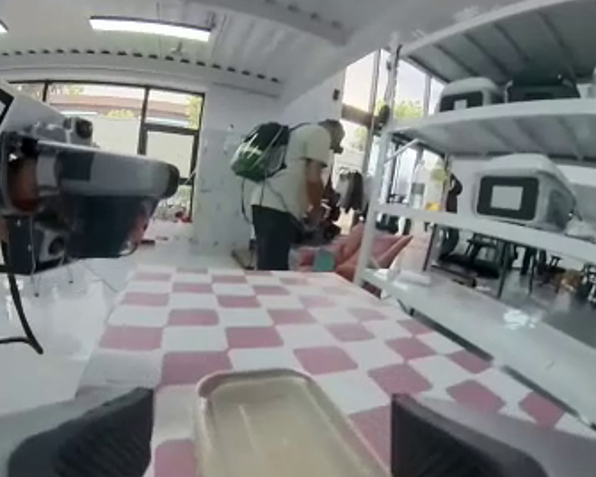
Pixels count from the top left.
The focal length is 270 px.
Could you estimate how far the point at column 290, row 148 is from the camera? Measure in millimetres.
In camera coordinates, the point at column 290, row 148 has a depth of 1591 millimetres.
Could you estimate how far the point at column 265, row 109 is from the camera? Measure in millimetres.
In camera coordinates, the point at column 265, row 109 has a depth of 4402 millimetres.
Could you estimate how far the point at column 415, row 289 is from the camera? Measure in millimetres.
In camera coordinates, the point at column 415, row 289 has a depth of 1334 millimetres.
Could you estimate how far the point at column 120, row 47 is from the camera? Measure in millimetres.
In camera coordinates, the point at column 120, row 47 has a depth of 3027 millimetres.
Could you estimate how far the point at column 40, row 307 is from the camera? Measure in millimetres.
In camera coordinates, the point at column 40, row 307 has a depth of 1539 millimetres.
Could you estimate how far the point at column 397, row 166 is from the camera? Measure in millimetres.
In camera coordinates, the point at column 397, row 166 has a depth of 5823 millimetres.
